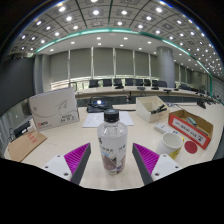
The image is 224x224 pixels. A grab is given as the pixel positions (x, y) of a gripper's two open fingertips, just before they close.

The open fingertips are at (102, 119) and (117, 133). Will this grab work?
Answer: Yes

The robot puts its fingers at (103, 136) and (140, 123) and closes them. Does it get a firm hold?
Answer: No

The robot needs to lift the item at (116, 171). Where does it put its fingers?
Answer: [[92, 126], [130, 126]]

